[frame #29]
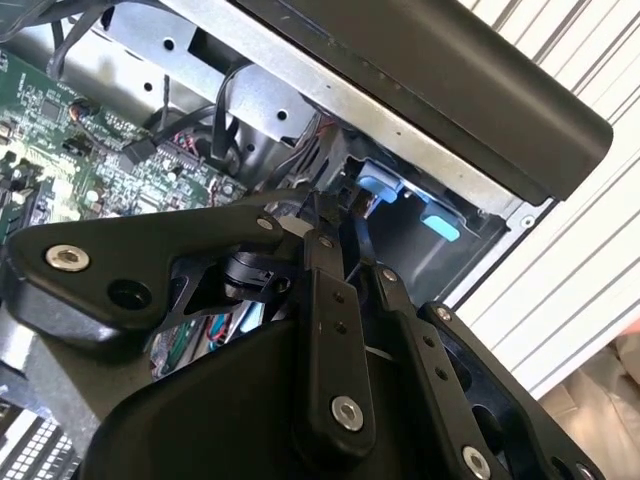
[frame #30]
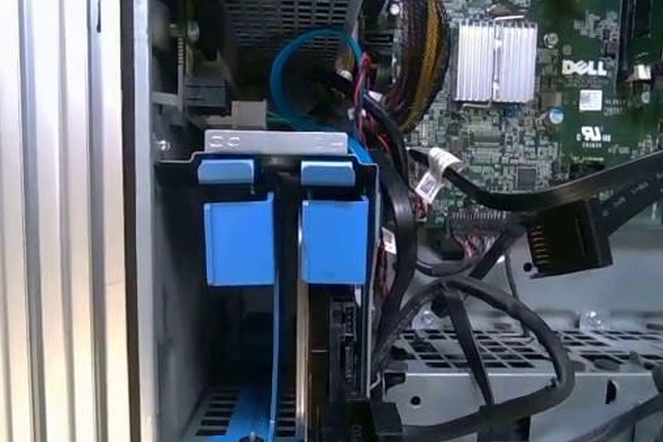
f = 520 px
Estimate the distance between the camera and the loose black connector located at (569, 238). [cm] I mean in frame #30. 10.2 centimetres
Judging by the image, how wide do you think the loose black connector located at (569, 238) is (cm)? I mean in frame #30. 1.4 centimetres
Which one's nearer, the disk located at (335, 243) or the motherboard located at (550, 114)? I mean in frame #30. the disk
